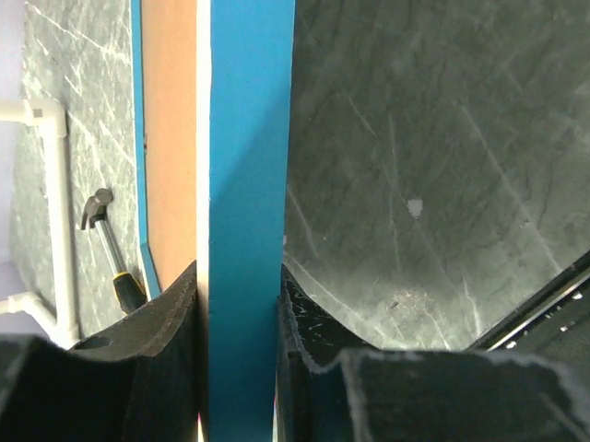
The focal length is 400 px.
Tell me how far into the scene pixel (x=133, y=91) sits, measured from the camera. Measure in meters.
about 0.372 m
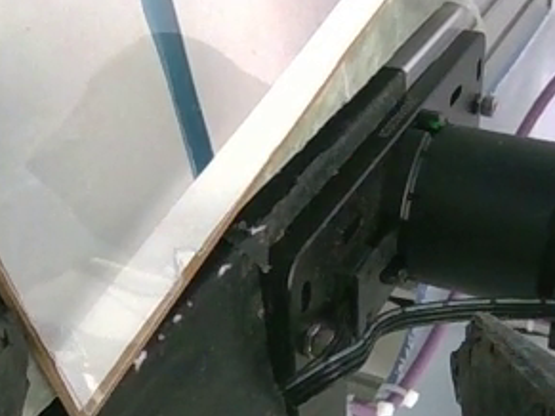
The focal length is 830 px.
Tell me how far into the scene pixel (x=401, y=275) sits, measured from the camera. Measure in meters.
about 0.306 m
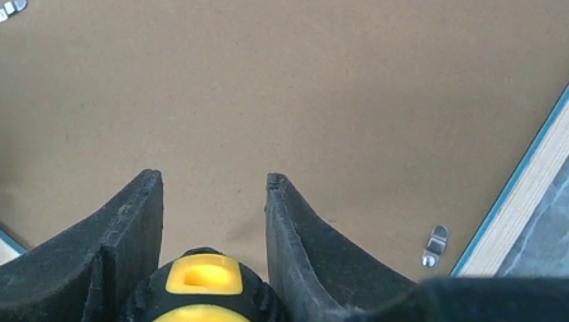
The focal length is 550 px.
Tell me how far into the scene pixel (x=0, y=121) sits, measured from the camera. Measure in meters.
about 0.304 m
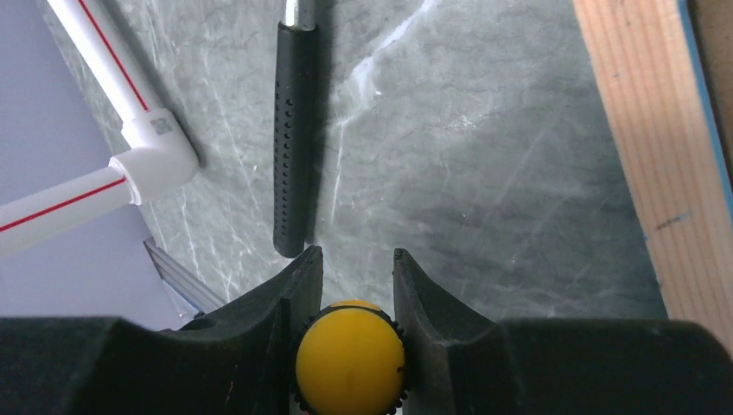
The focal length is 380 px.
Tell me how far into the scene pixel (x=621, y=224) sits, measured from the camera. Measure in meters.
about 0.101 m
